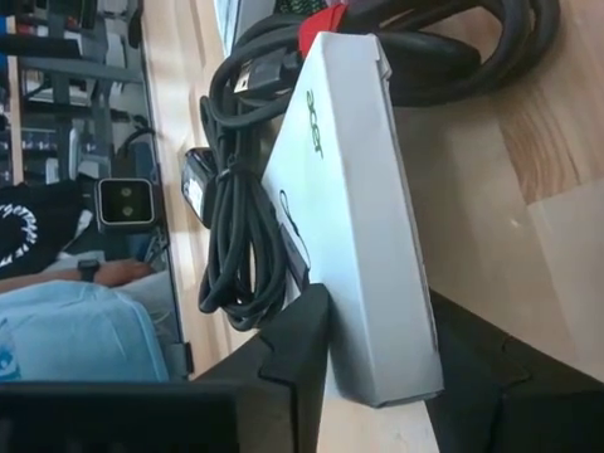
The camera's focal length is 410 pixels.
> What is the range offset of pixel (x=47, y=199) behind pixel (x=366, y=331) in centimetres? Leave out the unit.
198.2
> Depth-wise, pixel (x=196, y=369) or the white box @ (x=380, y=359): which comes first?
white box @ (x=380, y=359)
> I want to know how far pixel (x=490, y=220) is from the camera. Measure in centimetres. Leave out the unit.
11.2
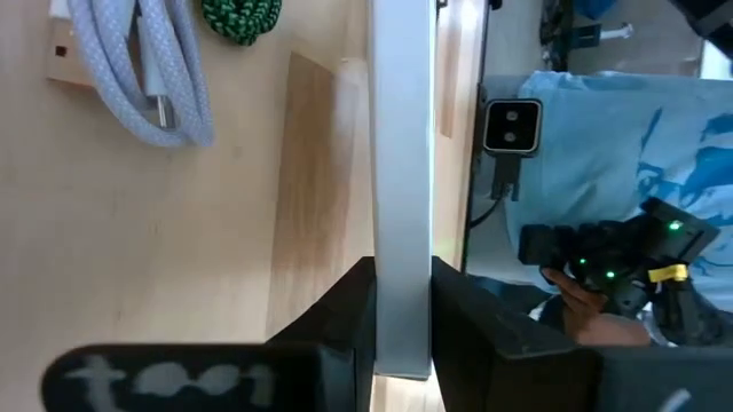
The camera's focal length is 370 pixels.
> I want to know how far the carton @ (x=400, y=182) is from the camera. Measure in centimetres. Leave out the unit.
8.6
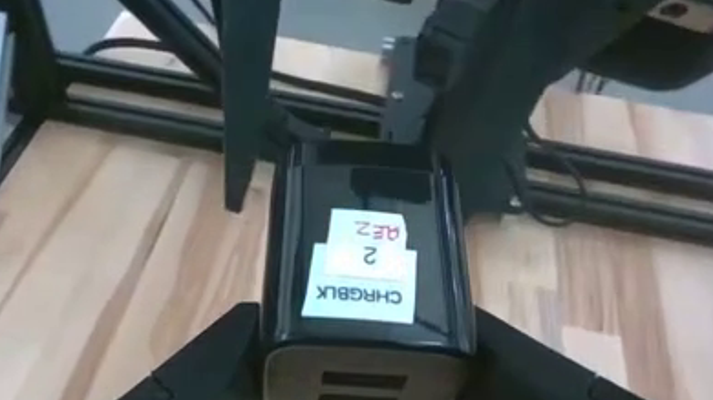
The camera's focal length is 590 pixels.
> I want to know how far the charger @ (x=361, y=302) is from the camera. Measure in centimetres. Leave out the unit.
8.3
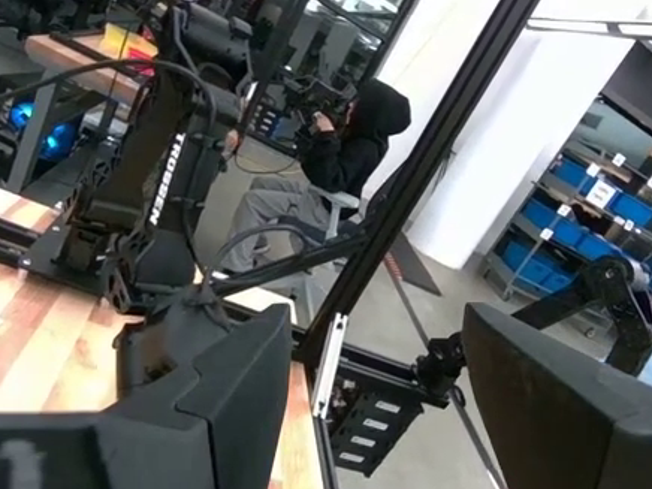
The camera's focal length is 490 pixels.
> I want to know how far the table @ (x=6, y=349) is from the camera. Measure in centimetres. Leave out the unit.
52.9
